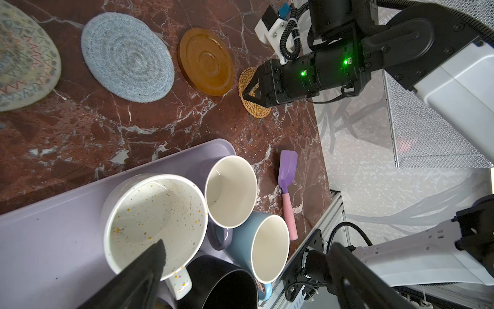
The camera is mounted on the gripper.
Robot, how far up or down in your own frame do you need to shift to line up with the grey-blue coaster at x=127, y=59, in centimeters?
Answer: up by 8.9 cm
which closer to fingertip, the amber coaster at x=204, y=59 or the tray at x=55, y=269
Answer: the tray
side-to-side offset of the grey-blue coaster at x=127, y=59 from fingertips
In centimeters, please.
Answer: left by 15.3 cm
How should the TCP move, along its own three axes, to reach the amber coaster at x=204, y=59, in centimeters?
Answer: left by 6.9 cm, up by 8.9 cm and forward by 28.3 cm
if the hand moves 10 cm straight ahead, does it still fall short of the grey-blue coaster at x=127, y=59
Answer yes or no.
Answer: yes
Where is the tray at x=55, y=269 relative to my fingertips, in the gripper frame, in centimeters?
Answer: left by 19.3 cm, down by 9.0 cm and forward by 4.9 cm
